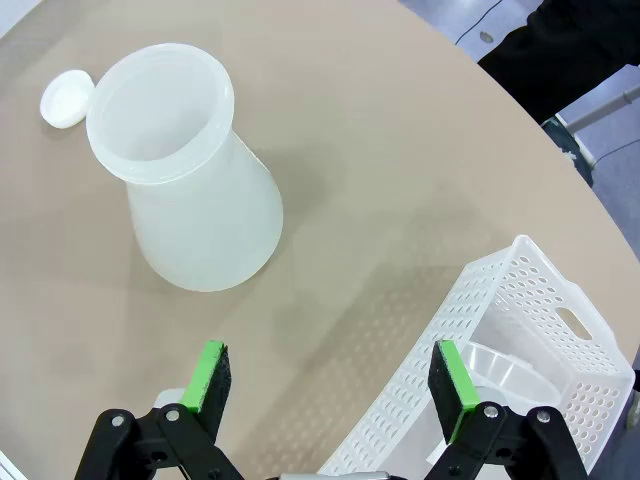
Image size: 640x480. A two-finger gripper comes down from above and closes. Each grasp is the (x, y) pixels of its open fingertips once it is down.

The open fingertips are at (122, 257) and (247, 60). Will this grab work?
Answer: Yes

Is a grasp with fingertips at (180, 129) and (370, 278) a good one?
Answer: No

